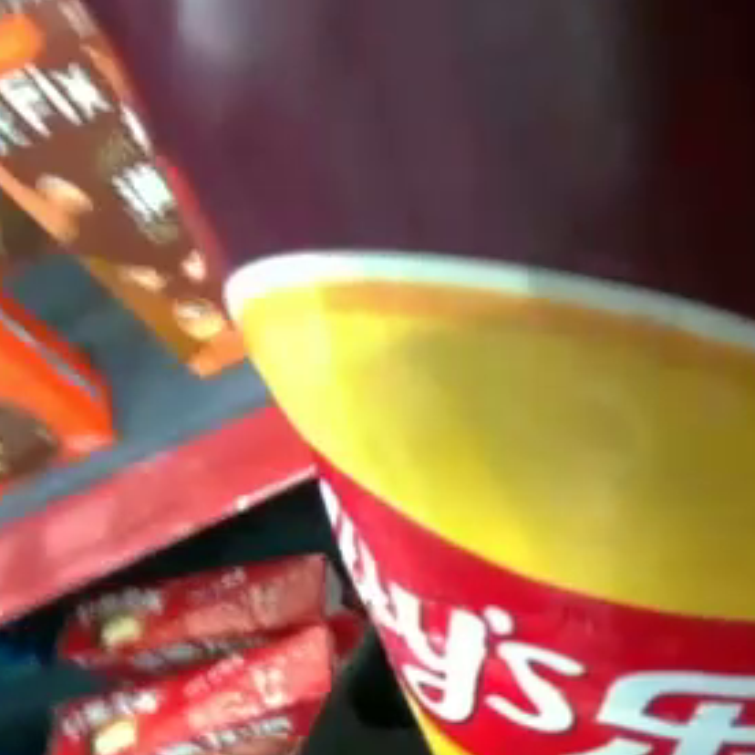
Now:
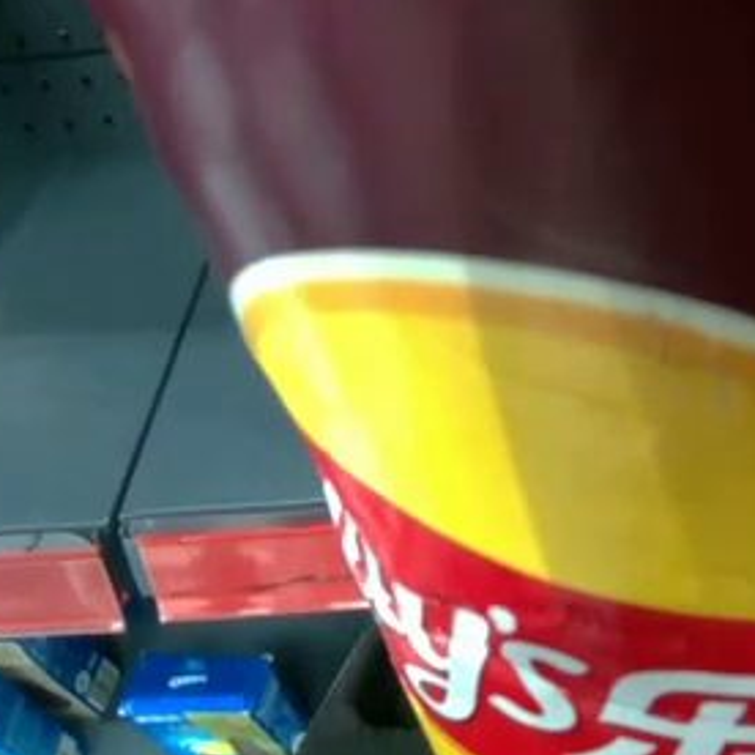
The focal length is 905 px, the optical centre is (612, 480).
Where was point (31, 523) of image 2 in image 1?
out of view
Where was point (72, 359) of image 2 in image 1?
out of view
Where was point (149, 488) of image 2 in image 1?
out of view
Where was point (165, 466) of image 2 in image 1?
out of view
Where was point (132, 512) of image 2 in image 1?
out of view
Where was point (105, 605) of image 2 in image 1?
out of view
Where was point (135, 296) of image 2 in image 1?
out of view
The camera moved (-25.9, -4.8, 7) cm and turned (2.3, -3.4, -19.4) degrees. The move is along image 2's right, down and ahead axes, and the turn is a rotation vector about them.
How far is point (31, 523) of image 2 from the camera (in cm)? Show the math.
Same point in image 1: out of view, so can't triangulate
Depth by eye ≈ 38.6 cm
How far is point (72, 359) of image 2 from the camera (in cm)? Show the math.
Same point in image 1: out of view, so can't triangulate
Depth by eye ≈ 44.4 cm
